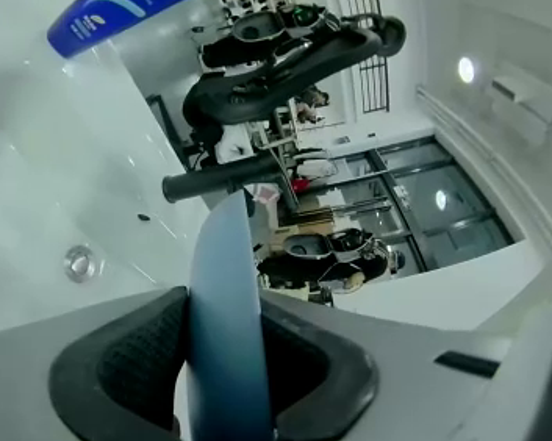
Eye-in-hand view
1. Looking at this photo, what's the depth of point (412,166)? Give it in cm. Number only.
521.9
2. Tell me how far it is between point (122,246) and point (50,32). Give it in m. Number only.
0.318
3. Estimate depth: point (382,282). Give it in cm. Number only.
372.3
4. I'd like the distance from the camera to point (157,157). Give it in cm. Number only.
31.3
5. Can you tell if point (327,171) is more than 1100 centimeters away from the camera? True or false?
False.
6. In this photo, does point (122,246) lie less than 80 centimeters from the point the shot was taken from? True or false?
True.
